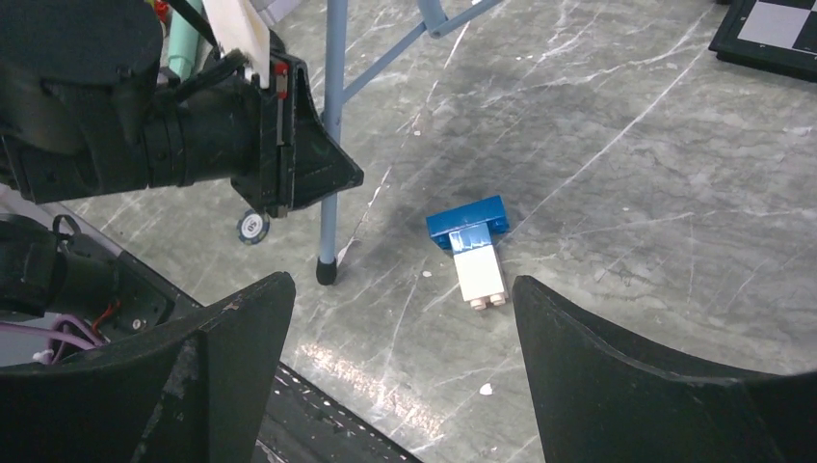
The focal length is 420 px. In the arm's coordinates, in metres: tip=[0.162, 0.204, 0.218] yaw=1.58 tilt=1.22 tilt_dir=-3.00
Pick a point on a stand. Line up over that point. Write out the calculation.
Stand: at (434, 23)
Where the gripper would land: (497, 333)
Gap right in the picture ≈ -0.026 m
Gap up in the picture ≈ 0.253 m
Picture right, in the arm's axes = (cos(yaw), sin(yaw)) = (cos(1.58), sin(1.58)) = (-0.009, 1.000)
Picture up, in the arm's axes = (-sin(yaw), cos(yaw)) = (-1.000, -0.009)
Move = gap right × picture right + gap up × picture up = -0.026 × (-0.009, 1.000) + 0.253 × (-1.000, -0.009) = (-0.253, -0.028) m
Target = tip + move = (0.162, 0.204) + (-0.253, -0.028) = (-0.091, 0.176) m
Length of the move = √((-0.253)² + (-0.028)²) = 0.255 m
Lined up before moving (within 0.02 m)? 0.255 ≥ 0.02, so no
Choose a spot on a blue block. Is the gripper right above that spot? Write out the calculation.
Blue block: at (484, 211)
Where the gripper would land: (497, 333)
Gap right in the picture ≈ 0.000 m
Gap up in the picture ≈ 0.092 m
Picture right, in the arm's axes = (cos(yaw), sin(yaw)) = (cos(1.58), sin(1.58)) = (-0.009, 1.000)
Picture up, in the arm's axes = (-sin(yaw), cos(yaw)) = (-1.000, -0.009)
Move = gap right × picture right + gap up × picture up = 0.000 × (-0.009, 1.000) + 0.092 × (-1.000, -0.009) = (-0.092, -0.001) m
Target = tip + move = (0.162, 0.204) + (-0.092, -0.001) = (0.070, 0.203) m
Length of the move = √((-0.092)² + (-0.001)²) = 0.092 m
Lined up (within 0.02 m)? 0.092 ≥ 0.02, so no
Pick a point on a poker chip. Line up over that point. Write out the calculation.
Poker chip: at (253, 224)
Where the gripper would land: (497, 333)
Gap right in the picture ≈ -0.249 m
Gap up in the picture ≈ 0.118 m
Picture right, in the arm's axes = (cos(yaw), sin(yaw)) = (cos(1.58), sin(1.58)) = (-0.009, 1.000)
Picture up, in the arm's axes = (-sin(yaw), cos(yaw)) = (-1.000, -0.009)
Move = gap right × picture right + gap up × picture up = -0.249 × (-0.009, 1.000) + 0.118 × (-1.000, -0.009) = (-0.116, -0.250) m
Target = tip + move = (0.162, 0.204) + (-0.116, -0.250) = (0.046, -0.046) m
Length of the move = √((-0.116)² + (-0.250)²) = 0.276 m
Lined up before moving (within 0.02 m)? 0.276 ≥ 0.02, so no
